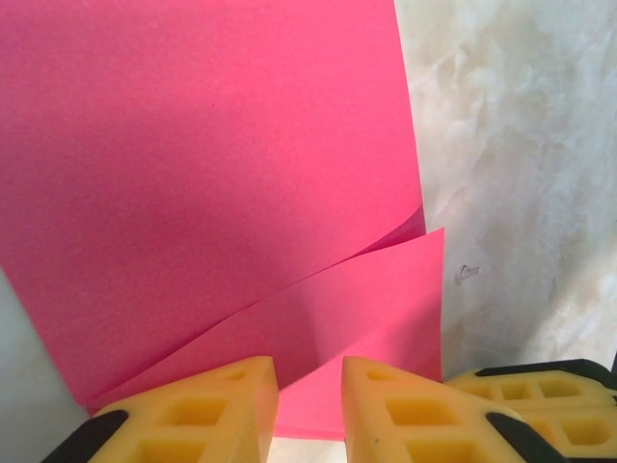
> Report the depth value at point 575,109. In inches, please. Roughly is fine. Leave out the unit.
6
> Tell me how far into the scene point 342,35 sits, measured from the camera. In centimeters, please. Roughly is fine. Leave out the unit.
9
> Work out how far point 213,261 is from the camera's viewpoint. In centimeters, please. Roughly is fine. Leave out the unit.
8
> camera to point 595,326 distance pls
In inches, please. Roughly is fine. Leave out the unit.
8
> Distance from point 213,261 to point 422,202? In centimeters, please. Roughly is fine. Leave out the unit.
7
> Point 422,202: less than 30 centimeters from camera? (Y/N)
Y
